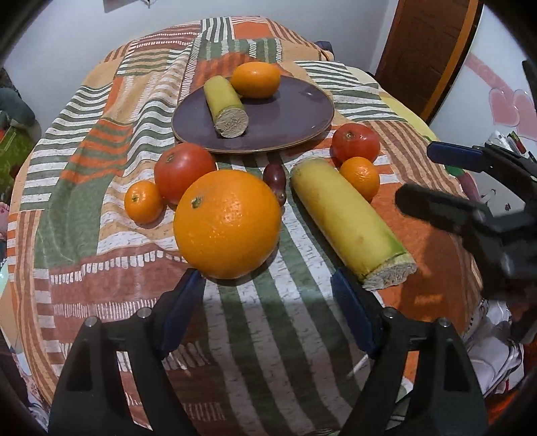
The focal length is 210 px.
how wide is the large orange at (228, 223), more than 100 millimeters? True or false?
Answer:
false
How far off is the purple plate at (289, 117) from the large orange at (228, 223)? (Unit: millimetres) Answer in a sentence.
Answer:
Between the large orange at (228, 223) and the purple plate at (289, 117), the distance is 175 millimeters.
